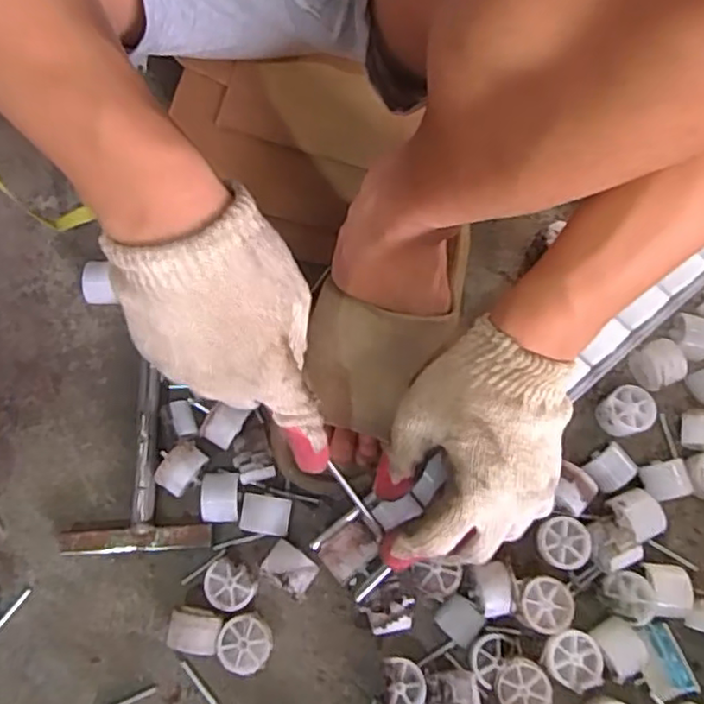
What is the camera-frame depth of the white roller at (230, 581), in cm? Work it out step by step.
Edges: (226, 556), (226, 614)
Actual size across the view ~ 4.0 cm
Size in pixels = 614 - 556 = 58 px
Focal length ~ 640 px
Depth = focal length * actual size / size in pixels = 640 * 4.0 / 58 = 44.1 cm
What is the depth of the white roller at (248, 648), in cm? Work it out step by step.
Edges: (244, 613), (244, 677)
Actual size across the view ~ 4.4 cm
Size in pixels = 677 - 613 = 64 px
Depth = focal length * actual size / size in pixels = 640 * 4.4 / 64 = 44.0 cm
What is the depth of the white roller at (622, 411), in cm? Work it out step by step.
Edges: (595, 411), (658, 411)
Actual size across the view ~ 4.7 cm
Size in pixels = 658 - 595 = 63 px
Depth = focal length * actual size / size in pixels = 640 * 4.7 / 63 = 47.7 cm
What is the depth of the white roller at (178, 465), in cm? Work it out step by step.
Edges: (198, 446), (159, 487)
Actual size across the view ~ 4.1 cm
Size in pixels = sqrt((198 - 159)**2 + (487 - 446)**2) = 57 px
Depth = focal length * actual size / size in pixels = 640 * 4.1 / 57 = 46.0 cm
